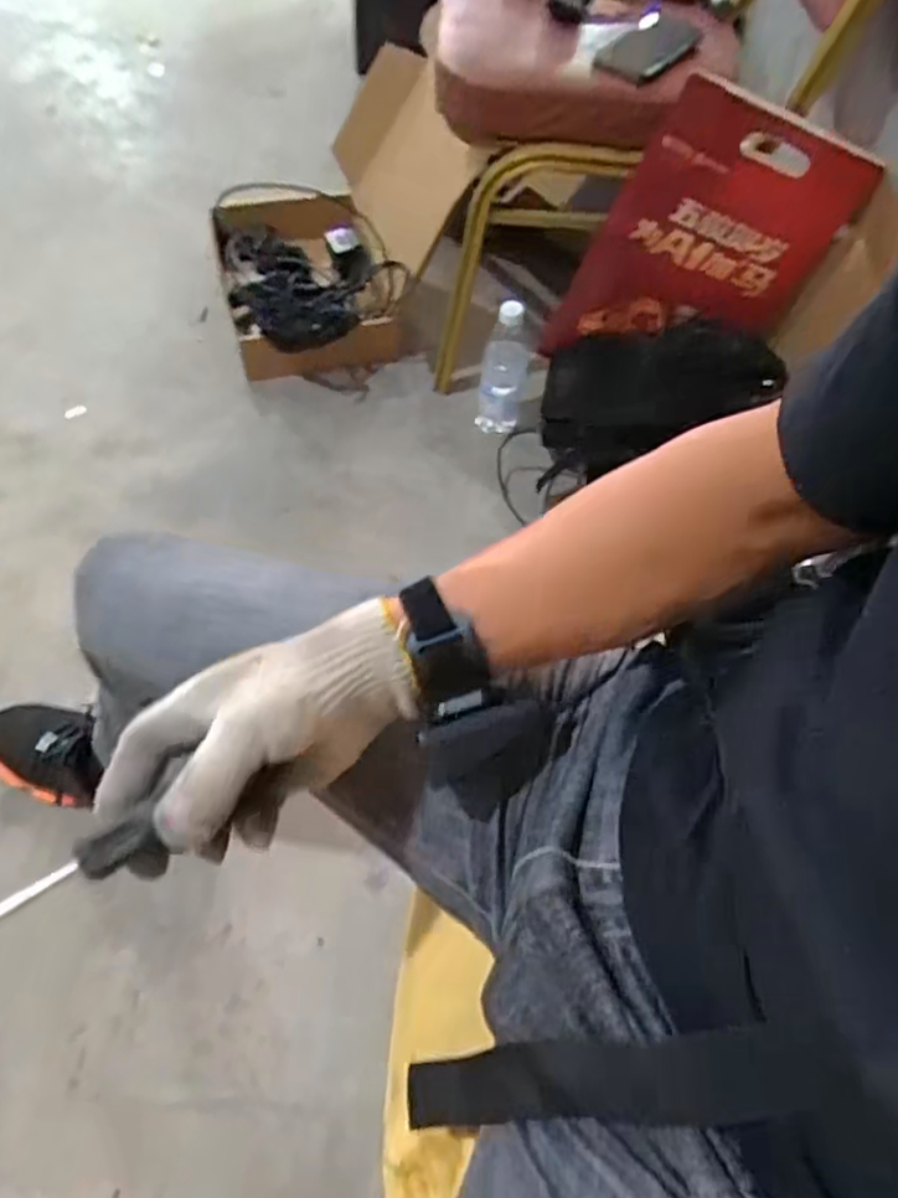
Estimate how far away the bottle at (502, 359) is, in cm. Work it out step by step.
Opposite edges: (515, 299), (494, 433)
True size ≈ 21.4 cm
Apparent size = √((515 − 494)² + (433 − 299)²) = 136 px
Focal length ≈ 810 px
Distance from the camera = focal length × true size ÷ apparent size = 810 × 21.4 ÷ 136 = 127.5 cm
